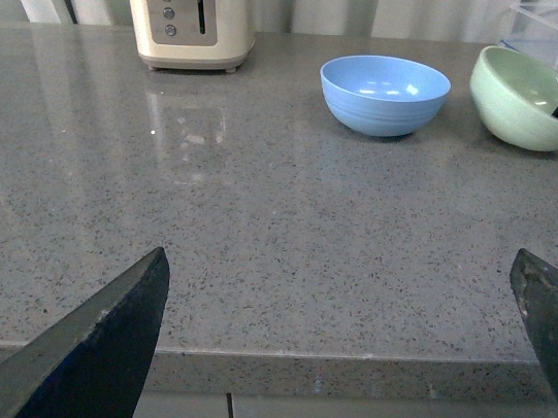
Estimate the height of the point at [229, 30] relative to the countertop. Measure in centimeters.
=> 6.3
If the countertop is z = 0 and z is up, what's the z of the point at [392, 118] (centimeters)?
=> 3.8
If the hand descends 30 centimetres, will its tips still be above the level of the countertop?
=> Nope.
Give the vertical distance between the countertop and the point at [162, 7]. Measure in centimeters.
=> 9.1
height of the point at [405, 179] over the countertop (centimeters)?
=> 0.0
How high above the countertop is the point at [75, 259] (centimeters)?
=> 0.0
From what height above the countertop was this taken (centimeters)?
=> 20.0
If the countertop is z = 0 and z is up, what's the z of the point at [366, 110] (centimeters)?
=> 4.4
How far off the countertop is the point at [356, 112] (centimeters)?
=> 3.8
